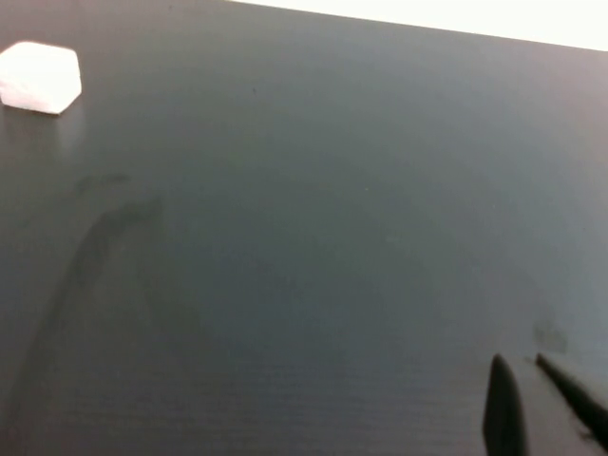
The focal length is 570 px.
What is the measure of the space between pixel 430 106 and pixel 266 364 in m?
0.255

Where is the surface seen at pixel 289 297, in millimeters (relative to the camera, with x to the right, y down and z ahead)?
(-3, 27, 245)

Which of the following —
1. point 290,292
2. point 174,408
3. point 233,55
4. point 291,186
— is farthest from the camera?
point 233,55

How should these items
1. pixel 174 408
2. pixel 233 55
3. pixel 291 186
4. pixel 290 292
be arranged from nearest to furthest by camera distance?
pixel 174 408 < pixel 290 292 < pixel 291 186 < pixel 233 55

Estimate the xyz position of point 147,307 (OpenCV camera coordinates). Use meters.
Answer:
(-0.060, 0.029, 0.231)

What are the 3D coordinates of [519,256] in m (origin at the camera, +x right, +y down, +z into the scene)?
(0.112, 0.011, 0.290)

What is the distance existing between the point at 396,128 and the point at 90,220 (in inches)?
8.00

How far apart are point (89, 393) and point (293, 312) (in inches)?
3.28

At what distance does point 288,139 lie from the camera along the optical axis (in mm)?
346

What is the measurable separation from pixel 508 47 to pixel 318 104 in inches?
9.09

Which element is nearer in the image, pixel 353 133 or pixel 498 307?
pixel 498 307

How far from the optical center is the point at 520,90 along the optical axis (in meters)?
0.447

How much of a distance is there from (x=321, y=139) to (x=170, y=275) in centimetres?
14.7

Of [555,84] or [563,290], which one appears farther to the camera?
[555,84]

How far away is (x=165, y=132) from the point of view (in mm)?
331

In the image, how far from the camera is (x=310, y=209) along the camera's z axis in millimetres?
295

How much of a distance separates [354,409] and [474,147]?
219mm

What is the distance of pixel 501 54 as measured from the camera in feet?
1.636

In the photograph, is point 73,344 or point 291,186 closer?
point 73,344

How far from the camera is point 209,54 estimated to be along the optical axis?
421mm

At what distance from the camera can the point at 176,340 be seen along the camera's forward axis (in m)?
0.220

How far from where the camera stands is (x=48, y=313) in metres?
0.221

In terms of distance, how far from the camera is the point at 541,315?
0.259 metres
